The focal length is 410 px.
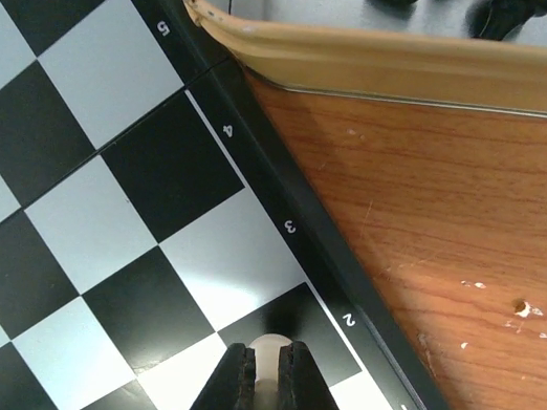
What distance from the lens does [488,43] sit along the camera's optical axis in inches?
2.62

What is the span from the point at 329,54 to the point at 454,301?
0.296 ft

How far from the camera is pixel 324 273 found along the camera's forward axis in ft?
0.380

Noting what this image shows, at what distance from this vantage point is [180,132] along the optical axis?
116mm

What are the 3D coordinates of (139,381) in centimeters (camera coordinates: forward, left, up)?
(12.7, 4.3, -5.6)

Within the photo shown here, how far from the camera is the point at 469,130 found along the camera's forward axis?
4.76 inches

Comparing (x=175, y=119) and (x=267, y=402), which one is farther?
(x=175, y=119)

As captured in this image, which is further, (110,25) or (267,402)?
(110,25)

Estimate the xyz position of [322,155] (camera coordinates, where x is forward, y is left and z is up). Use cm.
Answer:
(12.7, -1.5, 1.5)

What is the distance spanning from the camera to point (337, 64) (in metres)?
0.081

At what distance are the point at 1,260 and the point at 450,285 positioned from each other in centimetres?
14.2

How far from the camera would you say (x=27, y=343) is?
0.130m

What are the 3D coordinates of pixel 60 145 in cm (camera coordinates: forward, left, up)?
(12.1, 6.3, 1.8)

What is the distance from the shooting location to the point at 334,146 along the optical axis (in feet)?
0.415

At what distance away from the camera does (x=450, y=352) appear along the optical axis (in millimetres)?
130

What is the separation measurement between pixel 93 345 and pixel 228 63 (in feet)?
0.315

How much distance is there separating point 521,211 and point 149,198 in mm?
110

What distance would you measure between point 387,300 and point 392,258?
14 mm

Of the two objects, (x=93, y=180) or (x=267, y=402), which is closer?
(x=267, y=402)

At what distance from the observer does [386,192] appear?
12.6 cm

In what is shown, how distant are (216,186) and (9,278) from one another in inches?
2.97
